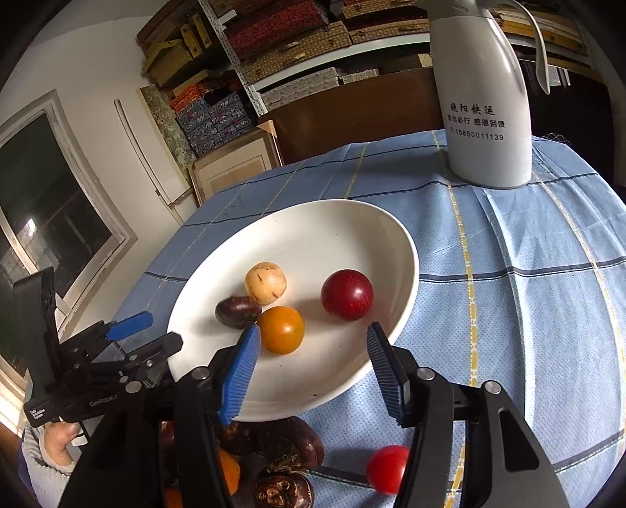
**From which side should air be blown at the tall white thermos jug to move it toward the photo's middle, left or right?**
Right

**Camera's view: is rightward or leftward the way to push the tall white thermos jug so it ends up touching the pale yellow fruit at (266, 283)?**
Leftward

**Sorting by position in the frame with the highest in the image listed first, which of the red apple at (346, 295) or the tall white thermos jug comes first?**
The tall white thermos jug

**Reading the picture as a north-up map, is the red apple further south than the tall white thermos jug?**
Yes

